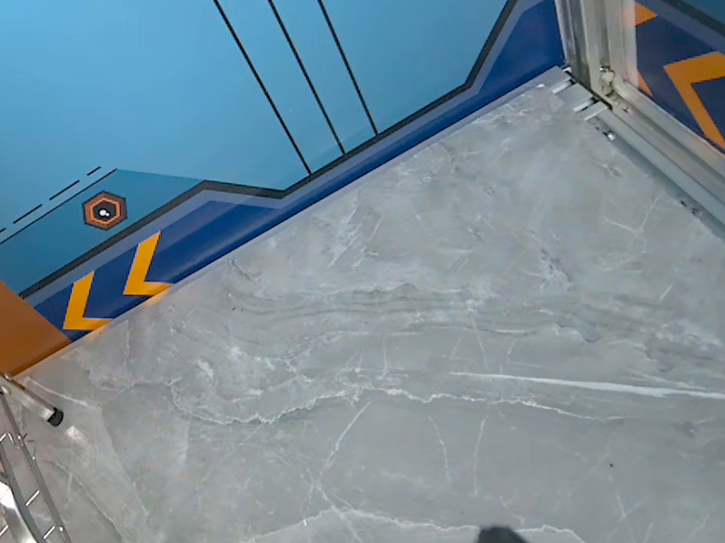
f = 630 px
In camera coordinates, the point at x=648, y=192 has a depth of 55.0 cm.
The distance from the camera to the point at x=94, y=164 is 52.8 cm.
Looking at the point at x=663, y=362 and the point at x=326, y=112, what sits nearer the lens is the point at x=663, y=362.
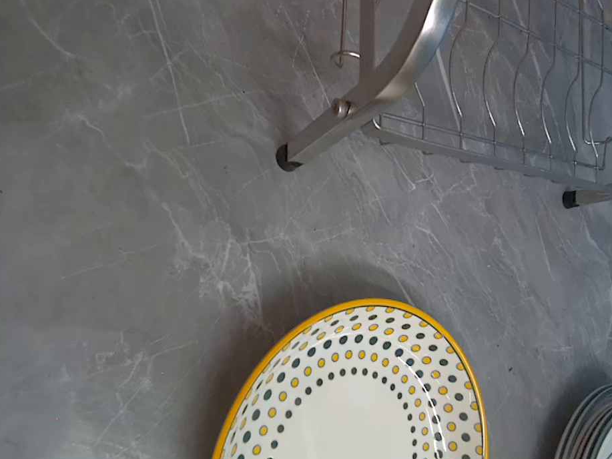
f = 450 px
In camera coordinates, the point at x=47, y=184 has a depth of 23.1 cm.
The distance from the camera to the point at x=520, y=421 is 37.7 cm.
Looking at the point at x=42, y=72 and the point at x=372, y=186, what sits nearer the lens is the point at x=42, y=72.
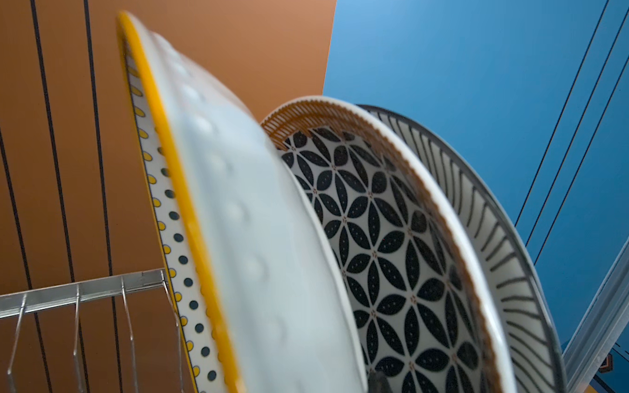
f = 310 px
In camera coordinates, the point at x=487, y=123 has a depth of 37.6 cm.
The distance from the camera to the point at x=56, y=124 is 31.2 cm.
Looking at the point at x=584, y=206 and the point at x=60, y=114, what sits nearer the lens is the point at x=60, y=114.
